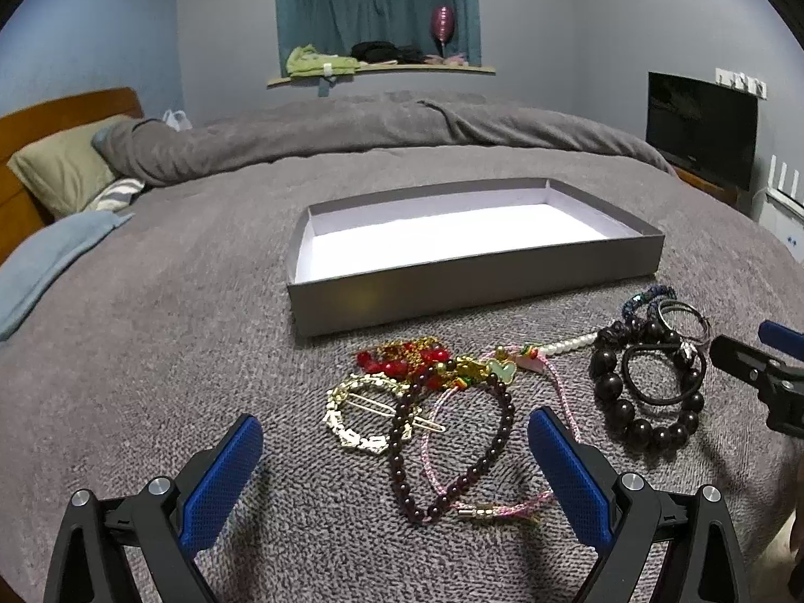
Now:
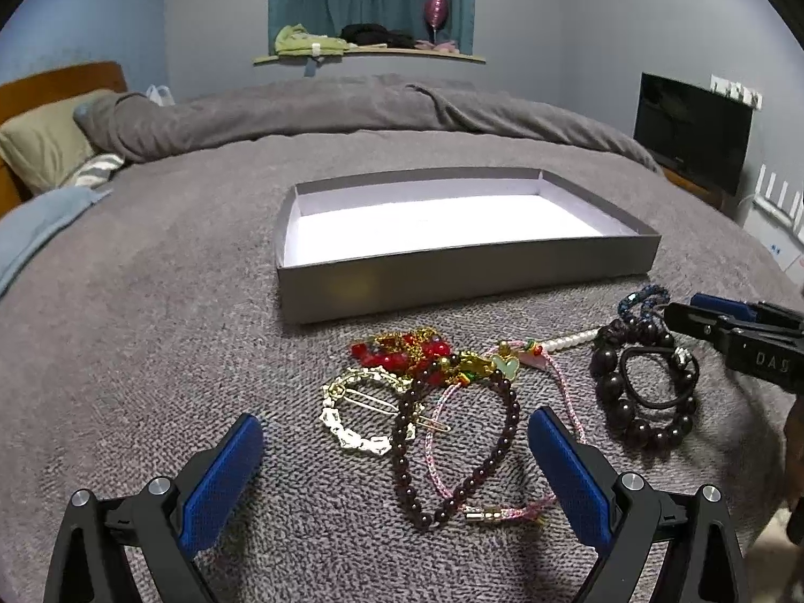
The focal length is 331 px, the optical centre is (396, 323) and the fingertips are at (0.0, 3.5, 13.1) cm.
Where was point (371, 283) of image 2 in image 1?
[377, 296]
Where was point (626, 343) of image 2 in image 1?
[627, 344]
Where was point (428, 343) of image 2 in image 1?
[427, 350]
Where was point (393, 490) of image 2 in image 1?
[389, 486]
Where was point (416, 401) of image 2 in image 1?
[412, 403]
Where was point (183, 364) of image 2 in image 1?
[203, 374]
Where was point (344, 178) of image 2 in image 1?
[357, 197]
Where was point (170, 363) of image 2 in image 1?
[190, 373]
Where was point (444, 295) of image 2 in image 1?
[448, 304]
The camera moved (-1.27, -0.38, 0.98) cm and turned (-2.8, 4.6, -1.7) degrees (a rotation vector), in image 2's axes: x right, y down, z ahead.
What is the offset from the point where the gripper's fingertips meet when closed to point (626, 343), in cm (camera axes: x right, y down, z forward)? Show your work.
Same point in image 1: (627, 344)
Lens distortion: large, but it mostly cancels out here
Corrected for the turn = (627, 344) rotated by (2.8, -4.6, 1.7) degrees = (589, 333)
Shift in x = 589 - 626 = -37 px
Pixels from centre = 589 - 396 = 193 px
Depth = (focal length * move right - pixels from centre * move ahead) / shift = (331 * (-1.27) - 193 * 0.98) / (-37) = (-420.37 - 189.14) / (-37) = -609.51 / (-37) = 16.5 cm
Right of the camera ≈ 13.9 cm
Down from the camera ≈ 1.2 cm
Offset = (right, down, depth) - fingertips = (13.9, 1.2, 16.5) - (0.0, 3.5, 13.1) = (13.9, -2.3, 3.4) cm
Would the fingertips close on that exact spot? no
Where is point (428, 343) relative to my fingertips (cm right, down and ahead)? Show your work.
Same point in image 1: (427, 350)
Lens distortion: small
Corrected for the turn = (427, 350) rotated by (2.8, -4.6, 1.7) degrees = (400, 334)
Shift in x = 400 - 428 = -28 px
Pixels from centre = 400 - 396 = 4 px
Depth = (focal length * move right - pixels from centre * move ahead) / shift = (331 * (-1.27) - 4 * 0.98) / (-28) = (-420.37 - 3.92) / (-28) = -424.29 / (-28) = 15.2 cm
Right of the camera = (x - centre x) * depth / focal length = (428 - 396) * 15.2 / 331 = 1.5 cm
Down from the camera = (y - centre y) * depth / focal length = (343 - 323) * 15.2 / 331 = 0.9 cm
Offset = (right, down, depth) - fingertips = (1.5, 0.9, 15.2) - (0.0, 3.5, 13.1) = (1.5, -2.6, 2.1) cm
Would the fingertips close on that exact spot? no
